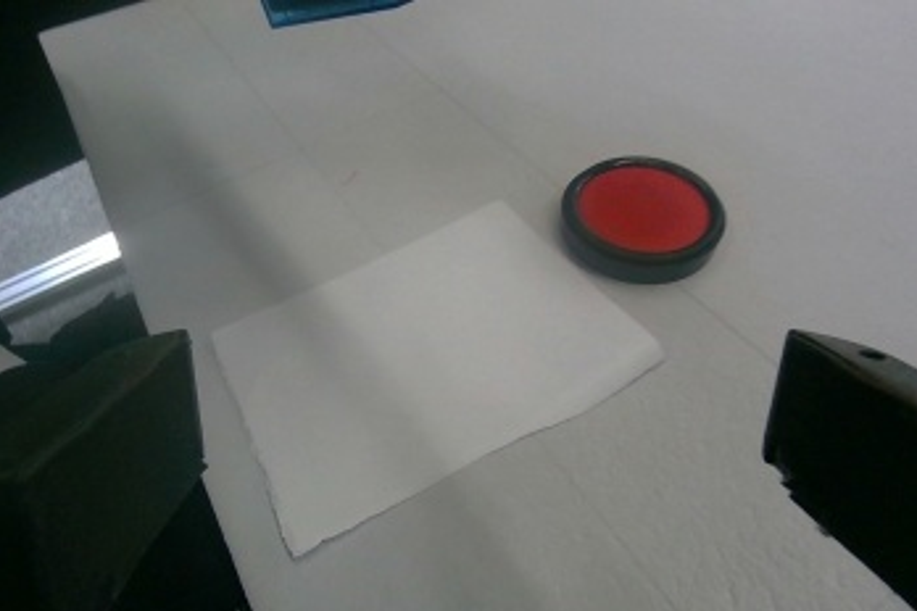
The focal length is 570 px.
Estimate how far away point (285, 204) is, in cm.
29.0
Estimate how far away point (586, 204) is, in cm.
25.6
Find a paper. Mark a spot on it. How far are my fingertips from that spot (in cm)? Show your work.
Where the fingertips would meet: pixel (473, 348), depth ~ 11.2 cm
Paper: pixel (462, 343), depth ~ 23.0 cm
Ahead = object depth - fingertip depth = 23.0 - 11.2 = 11.8 cm
Right of the fingertips ~ 0.5 cm
Down from the fingertips ~ 0.5 cm
Straight-line distance = sqrt(ahead**2 + right**2 + down**2) = sqrt(11.8**2 + 0.5**2 + 0.5**2) = 11.8 cm
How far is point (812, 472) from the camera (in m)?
0.076
